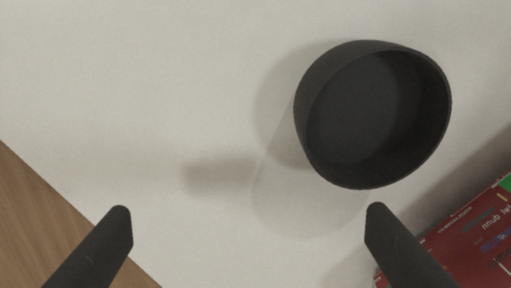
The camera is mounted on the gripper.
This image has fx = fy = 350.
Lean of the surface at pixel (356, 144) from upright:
90 degrees
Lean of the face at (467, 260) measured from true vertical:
22 degrees
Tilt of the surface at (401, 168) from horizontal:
89 degrees
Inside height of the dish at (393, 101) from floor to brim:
19 millimeters
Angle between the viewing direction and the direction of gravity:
28 degrees
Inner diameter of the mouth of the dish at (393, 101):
59 millimeters
